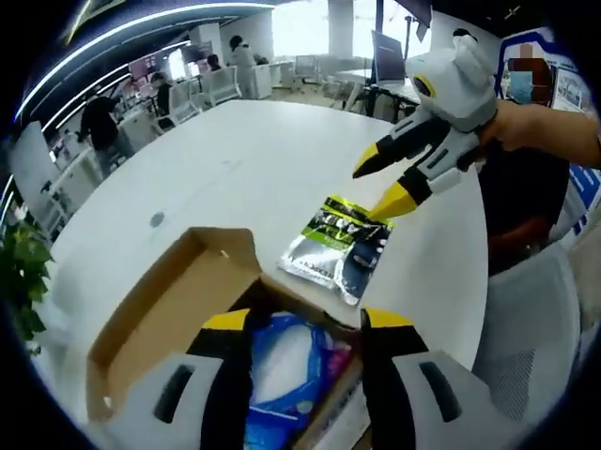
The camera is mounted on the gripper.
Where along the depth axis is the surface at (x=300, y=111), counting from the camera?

Looks like 26.1 in.

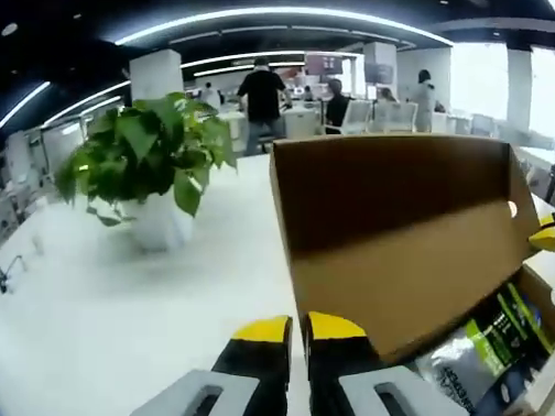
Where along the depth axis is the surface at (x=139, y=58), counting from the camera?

Looks like 148.6 in.

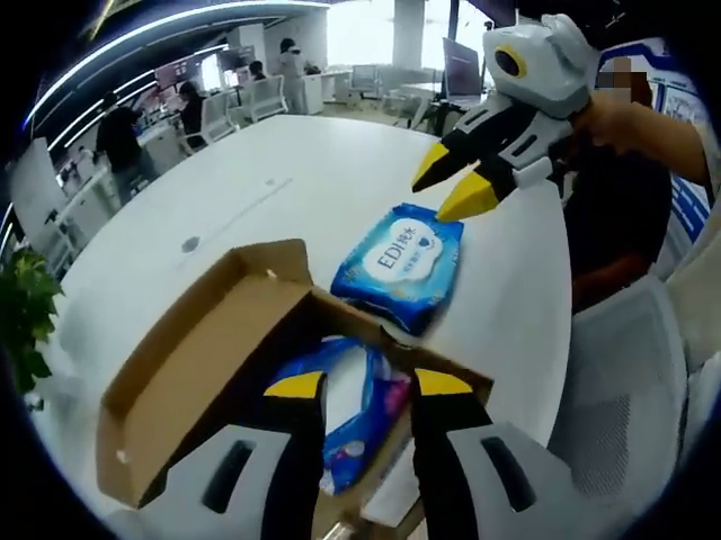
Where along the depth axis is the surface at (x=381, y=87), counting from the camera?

Looks like 134.3 in.

